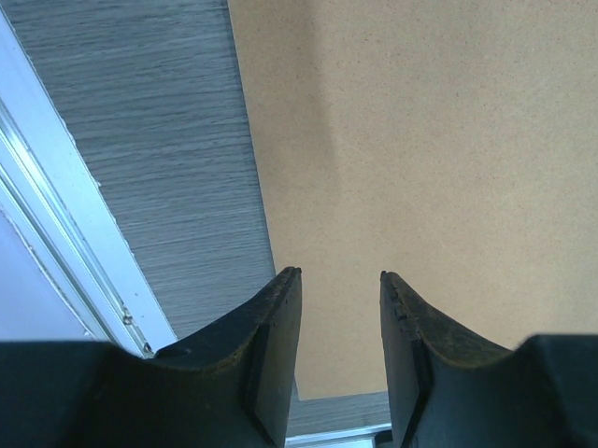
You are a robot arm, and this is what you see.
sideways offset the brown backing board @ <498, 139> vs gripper Right 7.7 centimetres.
